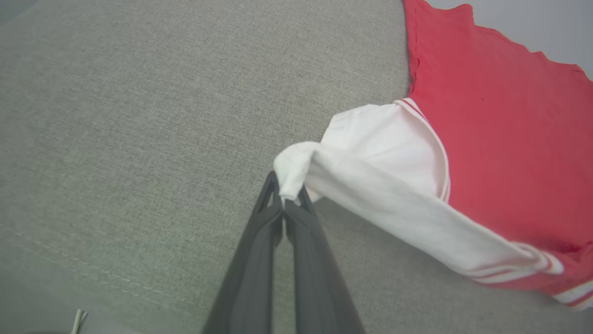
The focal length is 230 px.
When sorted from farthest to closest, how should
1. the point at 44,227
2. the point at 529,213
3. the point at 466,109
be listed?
1. the point at 466,109
2. the point at 529,213
3. the point at 44,227

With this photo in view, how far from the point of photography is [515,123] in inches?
8.86

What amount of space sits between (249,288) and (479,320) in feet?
0.568

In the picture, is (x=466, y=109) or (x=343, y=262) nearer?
(x=343, y=262)

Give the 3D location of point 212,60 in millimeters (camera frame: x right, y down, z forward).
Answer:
(-68, -82, 187)

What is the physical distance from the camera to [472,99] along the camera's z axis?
22.7 cm

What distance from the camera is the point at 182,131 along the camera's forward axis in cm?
15.6

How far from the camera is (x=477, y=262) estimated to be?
0.149 metres

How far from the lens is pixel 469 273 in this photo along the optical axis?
15.0 centimetres

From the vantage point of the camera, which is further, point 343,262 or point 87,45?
point 87,45

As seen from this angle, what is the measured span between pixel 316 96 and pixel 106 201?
15.9 centimetres

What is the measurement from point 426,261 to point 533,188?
137 mm

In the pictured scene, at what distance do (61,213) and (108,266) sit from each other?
44 millimetres

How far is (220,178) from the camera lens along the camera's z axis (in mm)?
146

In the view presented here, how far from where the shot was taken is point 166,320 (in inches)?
4.44

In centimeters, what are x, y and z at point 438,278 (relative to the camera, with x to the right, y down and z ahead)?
(9.3, 7.7, 14.4)

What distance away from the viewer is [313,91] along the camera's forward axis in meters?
0.188

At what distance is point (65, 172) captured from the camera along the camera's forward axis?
5.30 inches

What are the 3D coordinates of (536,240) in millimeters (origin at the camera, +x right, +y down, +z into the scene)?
(195, 65, 172)

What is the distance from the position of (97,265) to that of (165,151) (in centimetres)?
7.2

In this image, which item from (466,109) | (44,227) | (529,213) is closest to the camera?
(44,227)

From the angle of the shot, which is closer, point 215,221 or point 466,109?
point 215,221

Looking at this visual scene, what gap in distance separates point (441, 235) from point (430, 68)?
17.5cm
